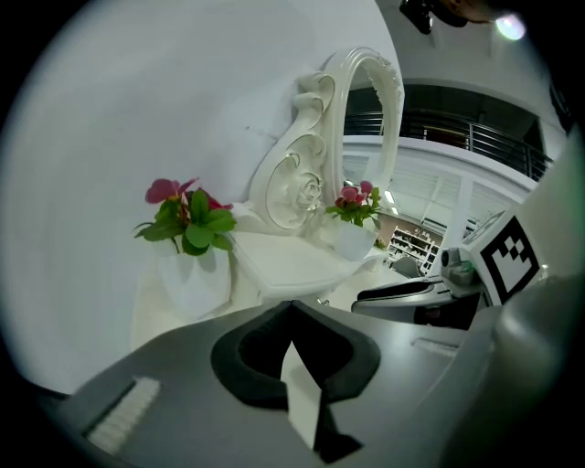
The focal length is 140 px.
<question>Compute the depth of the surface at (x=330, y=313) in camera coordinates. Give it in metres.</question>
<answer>I'd say 0.076 m.</answer>
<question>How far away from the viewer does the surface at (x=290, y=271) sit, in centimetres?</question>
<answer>Its depth is about 14.0 cm.</answer>
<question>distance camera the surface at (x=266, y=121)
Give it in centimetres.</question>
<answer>The surface at (x=266, y=121) sits about 18.5 cm away.</answer>
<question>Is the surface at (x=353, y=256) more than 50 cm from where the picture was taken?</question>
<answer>no</answer>
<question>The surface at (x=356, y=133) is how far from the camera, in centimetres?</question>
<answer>The surface at (x=356, y=133) sits about 271.5 cm away.</answer>
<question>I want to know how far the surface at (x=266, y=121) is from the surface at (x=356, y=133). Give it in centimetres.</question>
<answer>approx 370.8 cm</answer>
